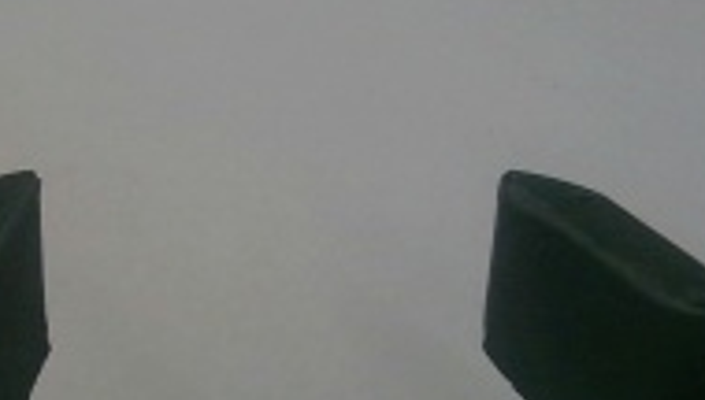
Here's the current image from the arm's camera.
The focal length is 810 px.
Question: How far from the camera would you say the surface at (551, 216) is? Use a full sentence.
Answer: The depth of the surface at (551, 216) is 9.5 centimeters.

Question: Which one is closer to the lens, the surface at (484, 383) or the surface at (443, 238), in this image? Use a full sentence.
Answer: Of the surface at (484, 383) and the surface at (443, 238), the camera is closer to the surface at (484, 383).

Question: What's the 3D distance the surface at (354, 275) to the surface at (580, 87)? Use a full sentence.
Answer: The vector from the surface at (354, 275) to the surface at (580, 87) has a length of 11.0 centimeters.

